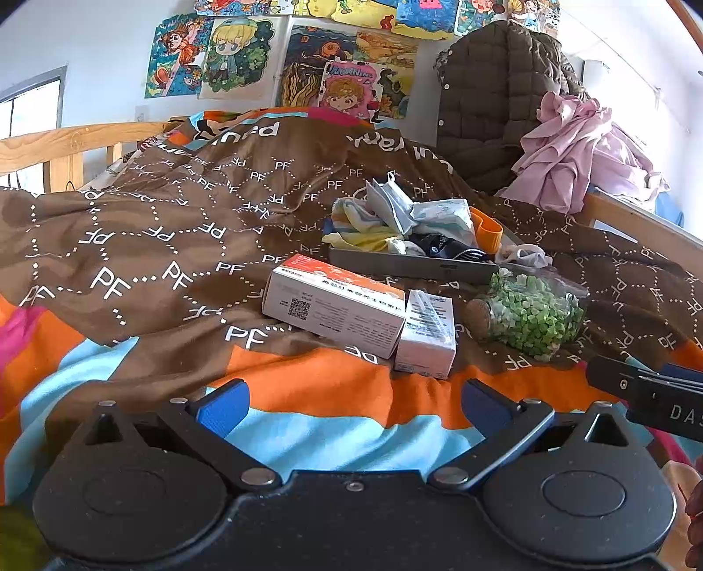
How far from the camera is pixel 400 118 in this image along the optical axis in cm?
121.6

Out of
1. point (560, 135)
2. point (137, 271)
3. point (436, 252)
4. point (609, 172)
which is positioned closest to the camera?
point (137, 271)

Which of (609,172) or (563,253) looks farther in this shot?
(609,172)

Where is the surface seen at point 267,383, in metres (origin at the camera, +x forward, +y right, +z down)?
(0.204, -0.057, 0.052)

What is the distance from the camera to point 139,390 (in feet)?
0.51

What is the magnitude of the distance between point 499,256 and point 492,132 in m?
0.64

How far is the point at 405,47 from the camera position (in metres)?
1.05

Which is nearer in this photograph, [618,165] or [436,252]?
[436,252]

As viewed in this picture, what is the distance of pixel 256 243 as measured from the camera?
44.9cm

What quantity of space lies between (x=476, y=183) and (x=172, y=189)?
33.67 inches

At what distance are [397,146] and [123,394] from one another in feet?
2.83

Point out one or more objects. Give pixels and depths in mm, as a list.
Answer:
- shallow grey tray [409,263]: 454 mm
- yellow striped cloth [351,219]: 469 mm

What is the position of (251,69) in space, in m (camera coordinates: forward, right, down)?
(1.002, -0.408, -0.914)

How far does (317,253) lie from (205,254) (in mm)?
188

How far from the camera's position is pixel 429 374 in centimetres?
30.3

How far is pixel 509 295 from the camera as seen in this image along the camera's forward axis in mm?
369

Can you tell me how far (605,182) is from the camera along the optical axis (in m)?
0.60

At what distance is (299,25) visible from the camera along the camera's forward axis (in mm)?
939
